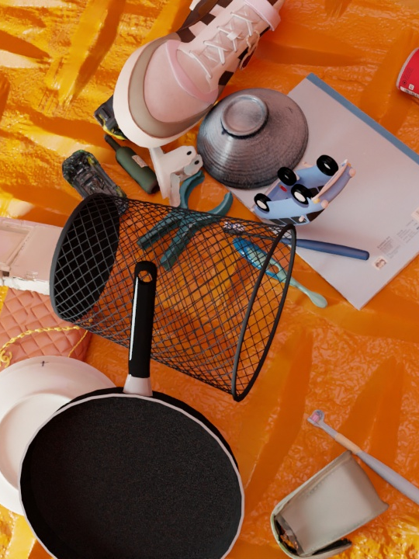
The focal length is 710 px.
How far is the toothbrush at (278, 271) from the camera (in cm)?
81.0
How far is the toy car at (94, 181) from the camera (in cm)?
88.4
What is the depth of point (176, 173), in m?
0.834
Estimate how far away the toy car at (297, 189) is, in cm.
76.0
